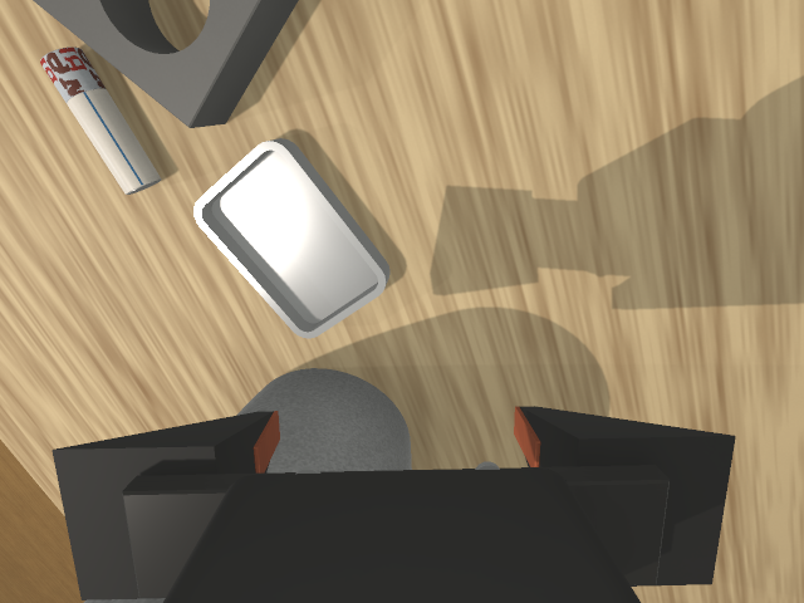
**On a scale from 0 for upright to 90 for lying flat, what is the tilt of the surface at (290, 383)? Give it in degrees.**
8°

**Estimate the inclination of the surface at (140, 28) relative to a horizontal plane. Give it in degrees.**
90°

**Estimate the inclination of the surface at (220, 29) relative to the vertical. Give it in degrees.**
90°

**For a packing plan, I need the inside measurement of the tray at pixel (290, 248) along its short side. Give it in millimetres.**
42 mm

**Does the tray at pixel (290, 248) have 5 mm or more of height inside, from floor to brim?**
Yes

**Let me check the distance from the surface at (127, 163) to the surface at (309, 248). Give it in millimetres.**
72 mm

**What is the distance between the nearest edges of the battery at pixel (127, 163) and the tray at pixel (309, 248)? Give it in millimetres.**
18 mm

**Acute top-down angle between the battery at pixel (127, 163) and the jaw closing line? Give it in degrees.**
67°

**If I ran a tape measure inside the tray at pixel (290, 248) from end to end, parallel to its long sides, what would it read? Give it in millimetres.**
64 mm

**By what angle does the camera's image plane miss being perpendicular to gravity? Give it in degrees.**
25°

